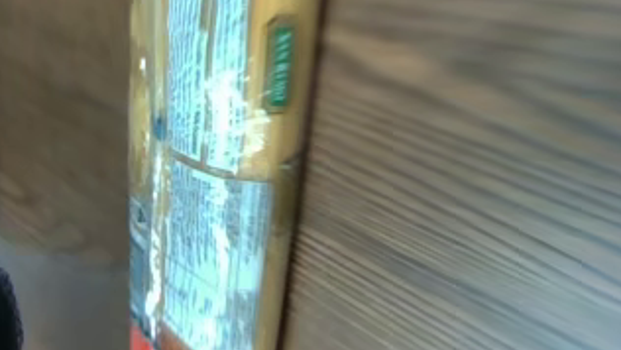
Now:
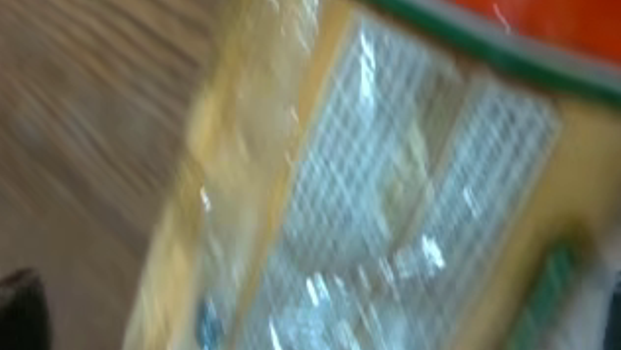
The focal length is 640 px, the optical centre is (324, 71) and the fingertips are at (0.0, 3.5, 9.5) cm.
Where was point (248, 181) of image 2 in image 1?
[153, 41]
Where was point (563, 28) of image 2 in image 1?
out of view
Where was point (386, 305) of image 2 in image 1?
[216, 74]
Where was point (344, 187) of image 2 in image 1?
[186, 24]
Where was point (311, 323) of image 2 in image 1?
[191, 95]
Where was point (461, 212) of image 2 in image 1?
[231, 20]
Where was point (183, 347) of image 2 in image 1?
[150, 139]
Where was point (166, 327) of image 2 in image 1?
[142, 136]
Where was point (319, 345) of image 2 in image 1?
[197, 104]
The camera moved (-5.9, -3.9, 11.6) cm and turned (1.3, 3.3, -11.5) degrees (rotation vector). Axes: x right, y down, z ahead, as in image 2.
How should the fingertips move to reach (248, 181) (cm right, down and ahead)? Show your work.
In image 1: (153, 41)
Lens distortion: small
Without the rotation = (153, 41) rotated by (-1.3, -3.3, 11.5) degrees = (122, 17)
Disparity in y = 17 - 181 = -164 px
Pixels from centre = 17 - 71 = -54 px
Depth = (focal length · move down - pixels from centre · move ahead) / disparity = (640 · (-3.9) - (-54) · 11.6) / (-164) = (-2496 - (-626.4)) / (-164) = -1869.6 / (-164) = 11.4 cm
Right of the camera = (x - centre x) · depth / focal length = (248 - 324) · 11.4 / 640 = -1.4 cm
Down from the camera = (y - centre y) · depth / focal length = (181 - 71) · 11.4 / 640 = 2.0 cm
Offset = (right, down, depth) - fingertips = (-1.4, 2.0, 11.4) - (0.0, 3.5, 9.5) = (-1.4, -1.5, 1.9) cm
Between the fingers? no
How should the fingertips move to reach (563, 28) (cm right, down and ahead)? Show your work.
In image 1: out of view, so can't triangulate
Estimated depth ≈ 8.4 cm
Right of the camera = (x - centre x) · depth / focal length = (563 - 324) · 8.4 / 640 = 3.1 cm
Down from the camera = (y - centre y) · depth / focal length = (28 - 71) · 8.4 / 640 = -0.6 cm
Offset = (right, down, depth) - fingertips = (3.1, -0.6, 8.4) - (0.0, 3.5, 9.5) = (3.1, -4.1, -1.1) cm
Between the fingers? no
